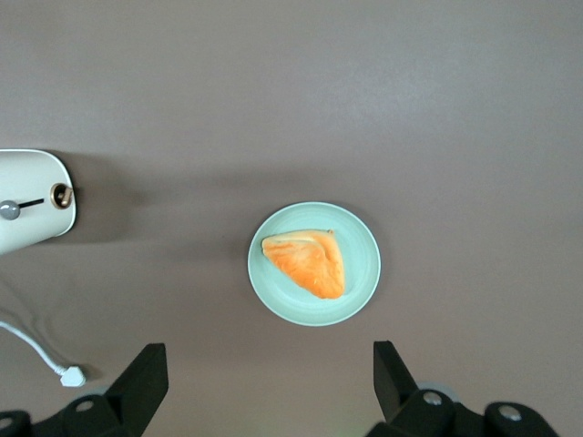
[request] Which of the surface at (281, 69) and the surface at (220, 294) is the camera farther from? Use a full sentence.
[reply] Depth comparison of the surface at (281, 69) and the surface at (220, 294): the farther is the surface at (220, 294).
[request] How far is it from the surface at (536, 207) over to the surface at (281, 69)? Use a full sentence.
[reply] The segment joining the surface at (536, 207) and the surface at (281, 69) has a length of 0.417 m.
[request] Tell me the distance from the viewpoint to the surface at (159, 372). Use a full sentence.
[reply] Relative to the camera, the surface at (159, 372) sits at a depth of 0.133 m.
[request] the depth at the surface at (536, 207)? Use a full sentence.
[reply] The surface at (536, 207) has a depth from the camera of 0.504 m.
